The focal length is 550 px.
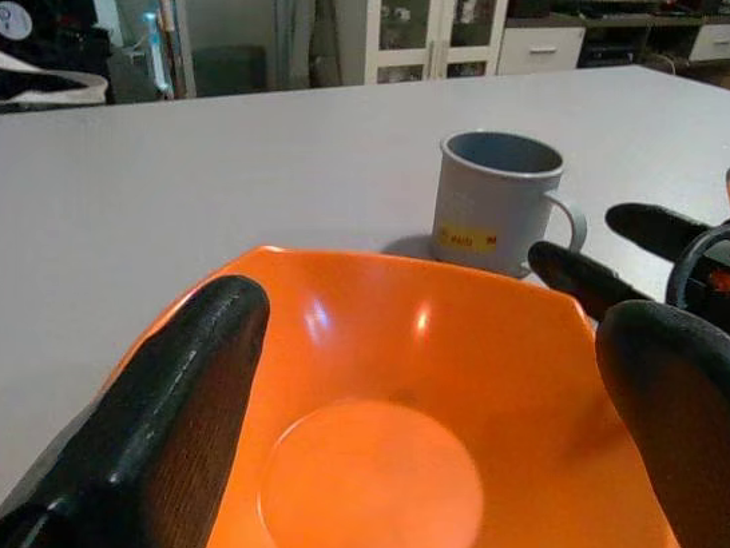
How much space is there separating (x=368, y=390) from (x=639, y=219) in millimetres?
191

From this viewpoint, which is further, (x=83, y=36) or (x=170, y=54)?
(x=170, y=54)

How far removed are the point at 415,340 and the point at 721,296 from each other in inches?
5.34

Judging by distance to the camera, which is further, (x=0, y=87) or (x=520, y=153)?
(x=0, y=87)

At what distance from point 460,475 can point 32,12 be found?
0.92 metres

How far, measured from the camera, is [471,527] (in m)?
0.20

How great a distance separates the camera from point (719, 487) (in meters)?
0.07

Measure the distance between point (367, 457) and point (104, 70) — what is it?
2.810 ft

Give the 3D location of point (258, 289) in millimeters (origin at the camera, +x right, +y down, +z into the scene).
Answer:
(-19, 3, 96)

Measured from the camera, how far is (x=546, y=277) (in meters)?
0.29

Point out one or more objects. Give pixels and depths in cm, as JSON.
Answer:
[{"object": "bowl", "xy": [391, 439], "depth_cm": 23.6}]

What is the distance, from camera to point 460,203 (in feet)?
1.13

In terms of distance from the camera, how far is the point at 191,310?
0.273 ft

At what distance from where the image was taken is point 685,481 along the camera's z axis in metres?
0.08

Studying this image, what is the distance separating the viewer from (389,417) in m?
0.24

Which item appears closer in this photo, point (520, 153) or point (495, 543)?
point (495, 543)

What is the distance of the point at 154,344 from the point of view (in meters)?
0.07

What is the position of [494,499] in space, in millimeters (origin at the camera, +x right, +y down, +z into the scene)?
(51, 90, 212)
